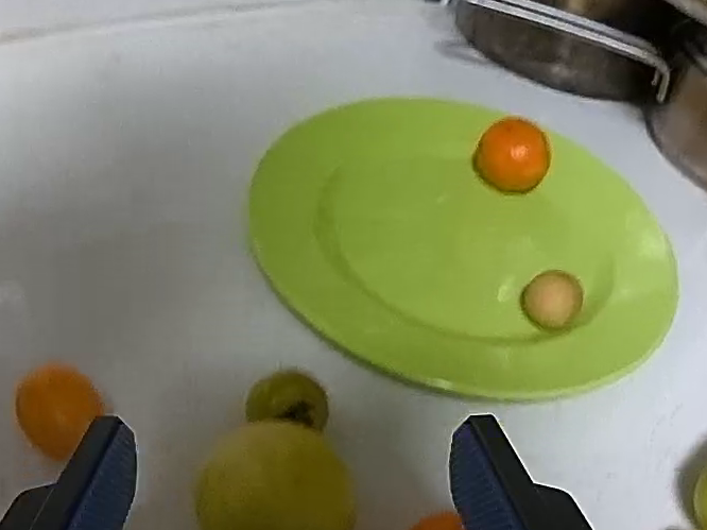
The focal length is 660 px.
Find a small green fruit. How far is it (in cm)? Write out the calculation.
Position in the image: (287, 399)
Edges: (250, 392), (329, 403)
Span in pixels = √((329 - 250)² + (403 - 392)²) = 80 px
Actual span ≈ 2.8 cm
Depth = focal length · actual span / span in pixels = 660 · 2.8 / 80 = 23.1 cm
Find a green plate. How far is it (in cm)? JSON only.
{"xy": [391, 360], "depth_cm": 24.5}
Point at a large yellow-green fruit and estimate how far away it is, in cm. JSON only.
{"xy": [274, 498], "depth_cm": 17.2}
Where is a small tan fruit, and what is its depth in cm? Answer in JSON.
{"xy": [552, 302], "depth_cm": 26.4}
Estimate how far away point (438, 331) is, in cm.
27.2
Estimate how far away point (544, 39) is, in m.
0.445
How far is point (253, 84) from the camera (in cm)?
43.6
